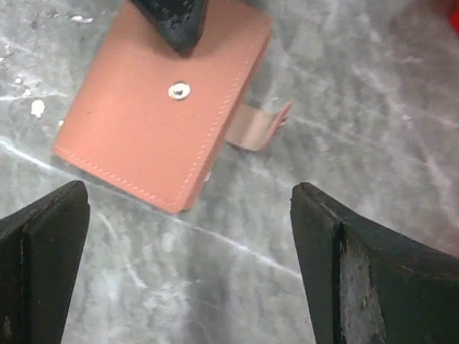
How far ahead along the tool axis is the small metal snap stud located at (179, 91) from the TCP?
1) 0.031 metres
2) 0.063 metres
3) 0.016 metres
2
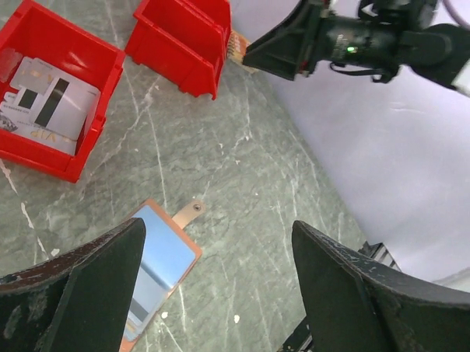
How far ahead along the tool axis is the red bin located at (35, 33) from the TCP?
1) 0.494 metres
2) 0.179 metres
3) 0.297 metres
3
